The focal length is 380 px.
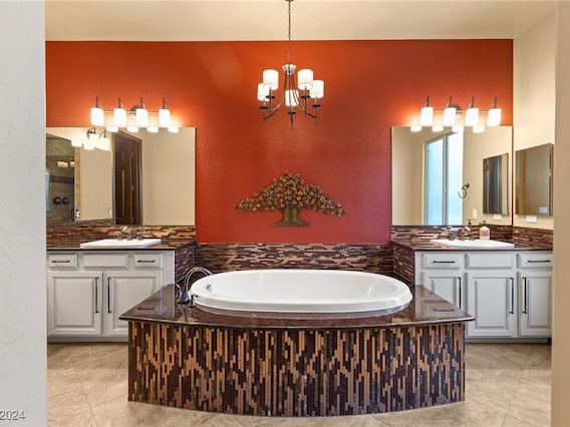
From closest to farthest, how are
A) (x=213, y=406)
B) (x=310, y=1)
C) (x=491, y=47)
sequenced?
(x=213, y=406)
(x=310, y=1)
(x=491, y=47)

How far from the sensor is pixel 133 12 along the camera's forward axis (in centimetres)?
331

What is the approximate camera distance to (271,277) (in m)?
3.42

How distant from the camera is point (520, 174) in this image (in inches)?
145

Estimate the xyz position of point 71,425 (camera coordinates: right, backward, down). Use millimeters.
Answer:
(-1180, -2140, 1175)

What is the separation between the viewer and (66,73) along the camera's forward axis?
3.85 metres

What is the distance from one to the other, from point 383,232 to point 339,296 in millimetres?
896

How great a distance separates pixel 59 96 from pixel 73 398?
2.89m

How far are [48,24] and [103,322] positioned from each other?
270cm

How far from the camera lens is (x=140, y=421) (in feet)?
7.03

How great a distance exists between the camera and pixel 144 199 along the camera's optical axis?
3.84 meters

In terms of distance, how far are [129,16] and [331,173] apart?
7.52 feet

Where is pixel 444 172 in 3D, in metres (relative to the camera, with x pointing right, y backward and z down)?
(1.59, -3.81, -0.41)

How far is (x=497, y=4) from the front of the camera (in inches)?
125

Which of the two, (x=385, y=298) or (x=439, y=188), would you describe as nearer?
(x=385, y=298)

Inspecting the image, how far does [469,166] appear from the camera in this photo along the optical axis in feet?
12.5

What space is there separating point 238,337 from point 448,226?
2.58 meters

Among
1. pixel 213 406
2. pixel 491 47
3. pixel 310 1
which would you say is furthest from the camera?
pixel 491 47

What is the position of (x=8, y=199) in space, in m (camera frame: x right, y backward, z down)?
(-0.32, -0.45, -0.02)

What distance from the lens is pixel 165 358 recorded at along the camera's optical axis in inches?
88.7

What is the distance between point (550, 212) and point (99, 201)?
419 cm

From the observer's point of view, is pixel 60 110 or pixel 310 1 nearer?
pixel 310 1

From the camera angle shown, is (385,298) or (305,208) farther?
(305,208)
